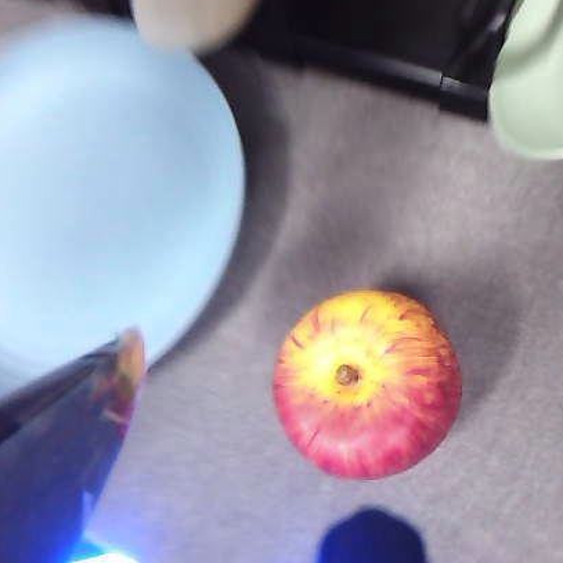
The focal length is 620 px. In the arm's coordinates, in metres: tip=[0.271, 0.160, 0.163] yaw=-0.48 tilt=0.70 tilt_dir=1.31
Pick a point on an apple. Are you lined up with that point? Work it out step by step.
Apple: at (368, 381)
Where the gripper would land if lowered vertically: (406, 379)
Gap right in the picture ≈ -0.013 m
Gap up in the picture ≈ 0.000 m
Picture right, in the arm's axes = (cos(yaw), sin(yaw)) = (cos(-0.48), sin(-0.48)) = (0.887, -0.462)
Picture up, in the arm's axes = (-sin(yaw), cos(yaw)) = (0.462, 0.887)
Move = gap right × picture right + gap up × picture up = -0.013 × (0.887, -0.462) + 0.000 × (0.462, 0.887) = (-0.012, 0.006) m
New position = tip + move = (0.271, 0.160) + (-0.012, 0.006) = (0.259, 0.166) m
Length of the move = √((-0.012)² + 0.006²) = 0.013 m
Lined up (within 0.02 m)? 0.013 < 0.02, so yes
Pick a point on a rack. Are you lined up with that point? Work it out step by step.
Rack: at (385, 2)
Where the gripper would land if lowered vertically: (406, 379)
Gap right in the picture ≈ -0.013 m
Gap up in the picture ≈ 0.193 m
Picture right, in the arm's axes = (cos(yaw), sin(yaw)) = (cos(-0.48), sin(-0.48)) = (0.887, -0.462)
Picture up, in the arm's axes = (-sin(yaw), cos(yaw)) = (0.462, 0.887)
Move = gap right × picture right + gap up × picture up = -0.013 × (0.887, -0.462) + 0.193 × (0.462, 0.887) = (0.078, 0.177) m
New position = tip + move = (0.271, 0.160) + (0.078, 0.177) = (0.349, 0.337) m
Length of the move = √(0.078² + 0.177²) = 0.193 m
Lined up (within 0.02 m)? 0.193 ≥ 0.02, so no
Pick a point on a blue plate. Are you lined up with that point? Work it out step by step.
Blue plate: at (62, 197)
Where the gripper would land if lowered vertically: (406, 379)
Gap right in the picture ≈ -0.189 m
Gap up in the picture ≈ 0.101 m
Picture right, in the arm's axes = (cos(yaw), sin(yaw)) = (cos(-0.48), sin(-0.48)) = (0.887, -0.462)
Picture up, in the arm's axes = (-sin(yaw), cos(yaw)) = (0.462, 0.887)
Move = gap right × picture right + gap up × picture up = -0.189 × (0.887, -0.462) + 0.101 × (0.462, 0.887) = (-0.121, 0.177) m
New position = tip + move = (0.271, 0.160) + (-0.121, 0.177) = (0.150, 0.337) m
Length of the move = √((-0.121)² + 0.177²) = 0.214 m
Lined up (within 0.02 m)? 0.214 ≥ 0.02, so no
